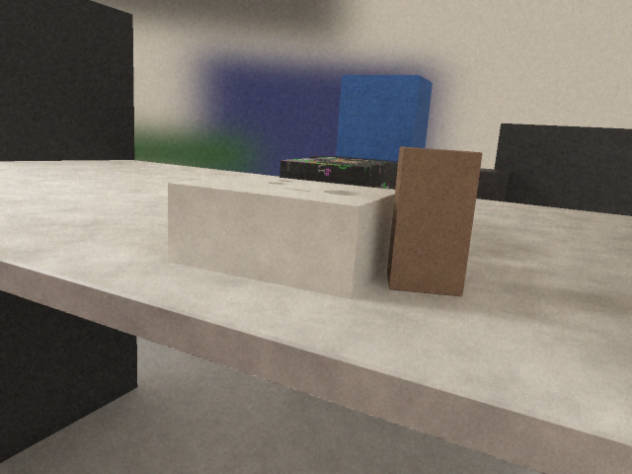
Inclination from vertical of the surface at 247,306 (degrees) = 90
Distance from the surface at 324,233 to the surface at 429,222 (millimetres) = 85
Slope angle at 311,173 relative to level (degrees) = 90
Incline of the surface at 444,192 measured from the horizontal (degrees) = 90
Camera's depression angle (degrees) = 12
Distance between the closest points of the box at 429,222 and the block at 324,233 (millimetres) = 5
